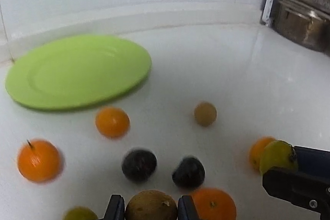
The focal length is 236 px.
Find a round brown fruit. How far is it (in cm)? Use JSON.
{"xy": [151, 213], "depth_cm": 10.9}
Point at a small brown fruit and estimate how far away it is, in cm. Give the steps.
Location: (205, 114)
Edge pixels: (196, 123), (213, 105)
Apparent size = √((213 - 196)² + (123 - 105)²) = 25 px
Actual size ≈ 2.8 cm
Distance from the camera = focal length · actual size / apparent size = 236 · 2.8 / 25 = 26.4 cm
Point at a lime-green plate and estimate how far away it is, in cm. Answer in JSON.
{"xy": [76, 71], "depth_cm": 32.9}
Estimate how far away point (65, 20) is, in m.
0.387
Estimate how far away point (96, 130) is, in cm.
24.9
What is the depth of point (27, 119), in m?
0.258
